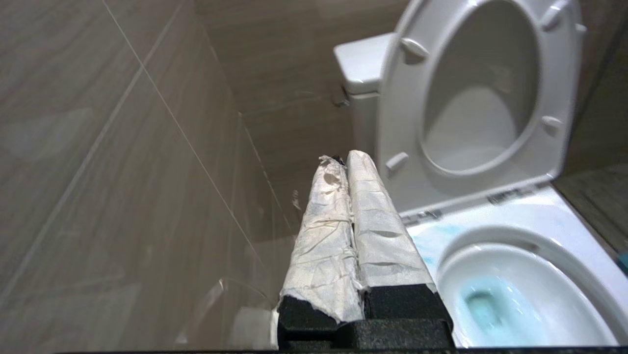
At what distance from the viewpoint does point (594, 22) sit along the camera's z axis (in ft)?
2.687

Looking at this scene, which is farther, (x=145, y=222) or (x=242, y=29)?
(x=242, y=29)

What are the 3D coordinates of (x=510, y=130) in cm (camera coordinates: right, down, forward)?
(38.3, -10.0, 62.1)

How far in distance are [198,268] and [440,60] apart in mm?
483

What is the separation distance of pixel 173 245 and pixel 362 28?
25.58 inches

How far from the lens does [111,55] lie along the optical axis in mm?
342

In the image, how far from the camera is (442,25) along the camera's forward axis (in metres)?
0.471

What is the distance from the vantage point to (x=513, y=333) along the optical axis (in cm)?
69.4

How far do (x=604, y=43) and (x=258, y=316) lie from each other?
3.671 ft

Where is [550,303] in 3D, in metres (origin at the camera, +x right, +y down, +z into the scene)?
(0.498, 0.257, 0.667)

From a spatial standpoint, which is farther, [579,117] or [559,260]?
[579,117]

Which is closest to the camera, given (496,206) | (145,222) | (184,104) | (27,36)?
(27,36)

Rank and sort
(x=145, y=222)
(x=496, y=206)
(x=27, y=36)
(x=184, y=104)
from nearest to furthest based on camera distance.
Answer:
(x=27, y=36)
(x=145, y=222)
(x=184, y=104)
(x=496, y=206)

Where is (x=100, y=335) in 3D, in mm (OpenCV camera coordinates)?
(-169, 121, 248)

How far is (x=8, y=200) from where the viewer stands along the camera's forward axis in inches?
7.89

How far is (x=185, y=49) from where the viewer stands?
566mm

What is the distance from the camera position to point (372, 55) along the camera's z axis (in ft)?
1.959

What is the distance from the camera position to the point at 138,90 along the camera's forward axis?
38.1 centimetres

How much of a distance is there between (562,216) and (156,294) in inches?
30.48

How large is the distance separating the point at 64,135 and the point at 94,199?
0.188 ft

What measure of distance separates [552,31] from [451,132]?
0.706 ft

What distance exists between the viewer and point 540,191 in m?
0.720

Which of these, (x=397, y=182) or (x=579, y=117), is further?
(x=579, y=117)
